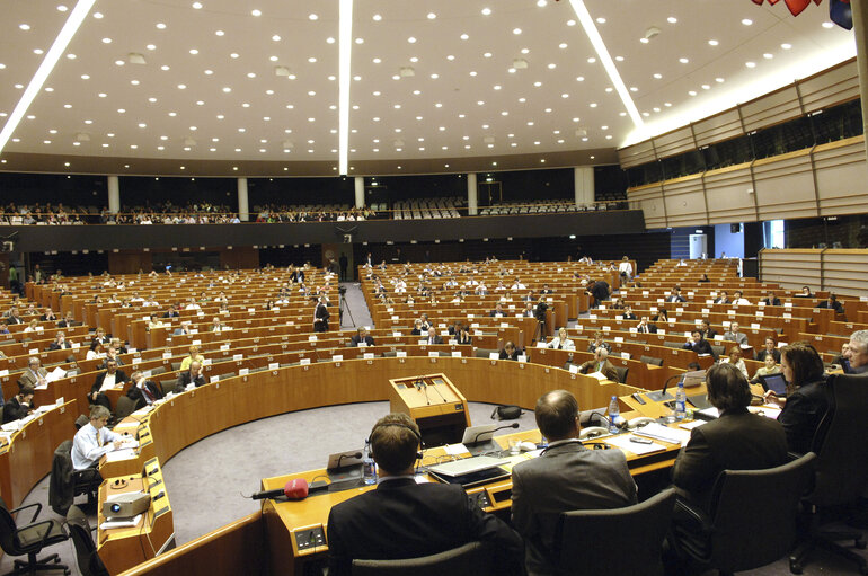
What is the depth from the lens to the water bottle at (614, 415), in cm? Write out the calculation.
Edge pixels: (612, 395), (617, 430)
Real span across the view ≈ 25.5 cm
Apparent span = √((617 - 612)² + (430 - 395)²) = 35 px
Focal length ≈ 550 px
Distance = focal length · real span / apparent span = 550 · 25.5 / 35 = 400.7 cm
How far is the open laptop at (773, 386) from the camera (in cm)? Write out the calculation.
Edge pixels: (761, 383), (786, 383)
Real span across the view ≈ 18.7 cm
Apparent span = 786 - 761 = 25 px
Distance = focal length · real span / apparent span = 550 · 18.7 / 25 = 411.4 cm
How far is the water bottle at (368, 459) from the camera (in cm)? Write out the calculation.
Edge pixels: (366, 440), (370, 484)
Real span across the view ≈ 27.8 cm
Apparent span = √((370 - 366)² + (484 - 440)²) = 44 px
Distance = focal length · real span / apparent span = 550 · 27.8 / 44 = 347.5 cm
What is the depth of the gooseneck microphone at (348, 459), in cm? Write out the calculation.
Edge pixels: (335, 460), (362, 455)
Real span across the view ≈ 17.3 cm
Apparent span = √((362 - 335)² + (460 - 455)²) = 27 px
Distance = focal length · real span / apparent span = 550 · 17.3 / 27 = 352.4 cm
